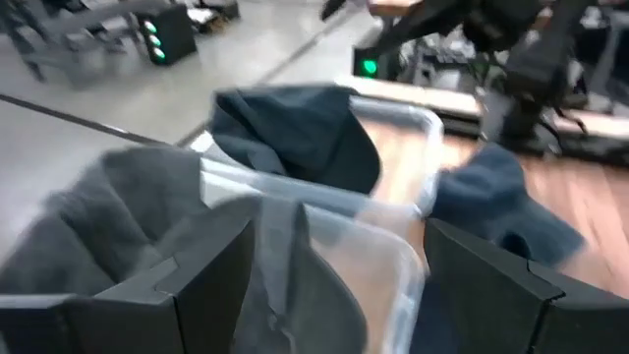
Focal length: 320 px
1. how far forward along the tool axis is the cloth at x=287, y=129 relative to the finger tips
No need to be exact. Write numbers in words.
Twenty-eight centimetres
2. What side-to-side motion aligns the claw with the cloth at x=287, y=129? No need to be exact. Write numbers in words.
Five centimetres to the left
